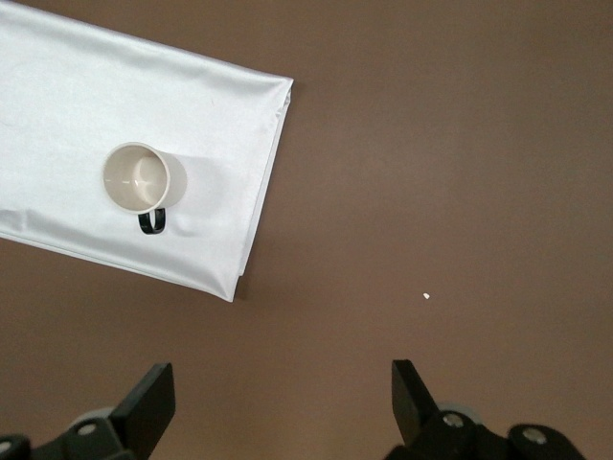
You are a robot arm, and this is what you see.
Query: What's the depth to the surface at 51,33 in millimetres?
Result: That's 552 millimetres.
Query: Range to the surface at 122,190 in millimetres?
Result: The depth is 540 millimetres.
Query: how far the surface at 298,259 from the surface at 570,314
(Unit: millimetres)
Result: Roughly 443 millimetres.
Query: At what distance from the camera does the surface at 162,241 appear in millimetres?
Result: Estimated at 579 millimetres.
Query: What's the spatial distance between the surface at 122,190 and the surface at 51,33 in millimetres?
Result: Looks like 264 millimetres.
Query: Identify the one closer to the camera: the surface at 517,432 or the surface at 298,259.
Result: The surface at 517,432, it seems.
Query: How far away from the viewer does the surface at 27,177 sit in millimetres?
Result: The surface at 27,177 sits about 571 millimetres away.
